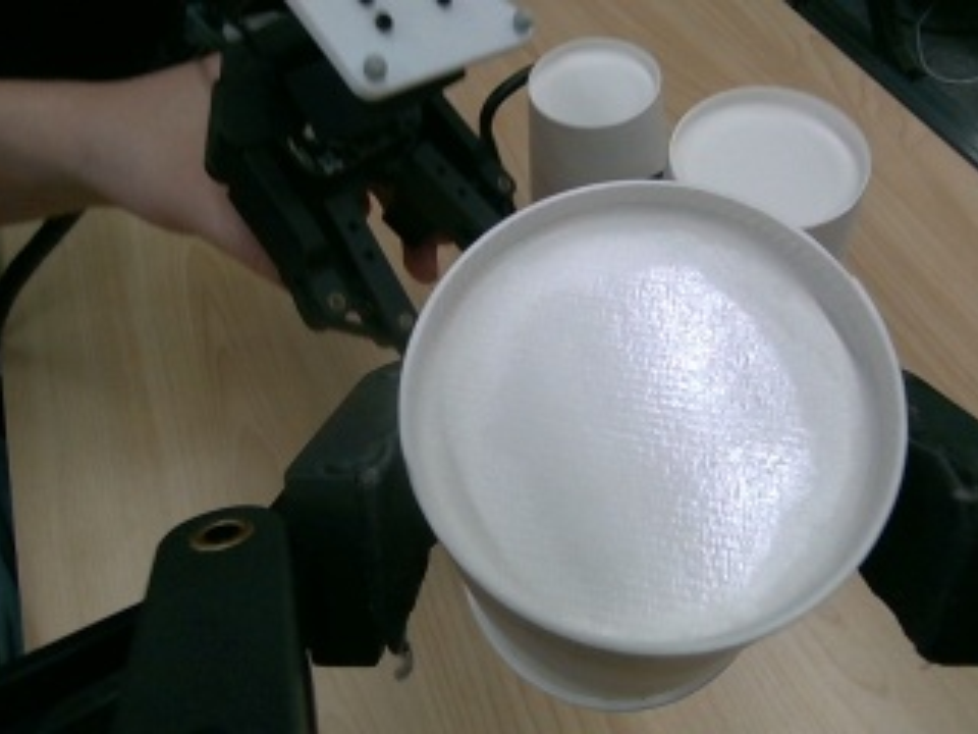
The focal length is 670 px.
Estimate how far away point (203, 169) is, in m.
0.225
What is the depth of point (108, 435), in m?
0.375
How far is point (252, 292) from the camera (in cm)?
41.8
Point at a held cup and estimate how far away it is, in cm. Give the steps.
Position in the image: (652, 414)
Endpoints: (501, 222), (788, 622)
Size in the image = sqrt((788 - 501)^2 + (622 - 222)^2) = 492 px
Physical size ≈ 5.6 cm
Distance = focal length * physical size / size in the image = 670 * 5.6 / 492 = 7.6 cm
